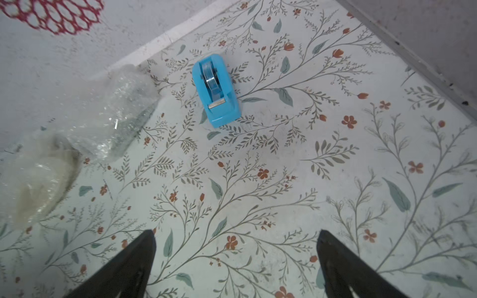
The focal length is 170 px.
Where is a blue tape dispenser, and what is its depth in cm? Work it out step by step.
Location: (212, 82)
Edge pixels: (199, 96), (231, 84)
Size in pixels = √((231 - 199)² + (96 - 84)²) = 34 px
True size ≈ 5.3 cm
Distance from the camera = focal length × true size / size in pixels = 170 × 5.3 / 34 = 26.5 cm
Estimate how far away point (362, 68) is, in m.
0.233
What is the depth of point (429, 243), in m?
0.162
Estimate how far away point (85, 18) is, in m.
0.314
